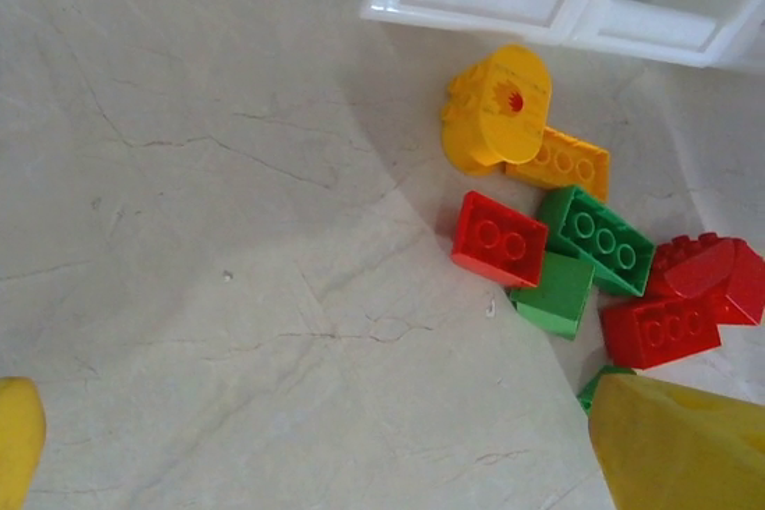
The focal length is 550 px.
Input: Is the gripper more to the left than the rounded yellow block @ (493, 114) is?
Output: yes
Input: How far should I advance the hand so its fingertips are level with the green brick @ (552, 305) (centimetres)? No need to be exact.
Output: 15cm
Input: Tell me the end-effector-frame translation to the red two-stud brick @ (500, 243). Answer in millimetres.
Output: right: 90mm; down: 61mm; forward: 158mm
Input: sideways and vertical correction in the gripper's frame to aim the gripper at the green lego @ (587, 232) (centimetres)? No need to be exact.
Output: right: 14cm; down: 7cm
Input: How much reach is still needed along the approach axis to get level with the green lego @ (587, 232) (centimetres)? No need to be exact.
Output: 18cm
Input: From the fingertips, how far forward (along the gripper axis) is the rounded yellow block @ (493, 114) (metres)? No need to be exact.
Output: 0.18m
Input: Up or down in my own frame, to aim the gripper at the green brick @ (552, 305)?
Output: down
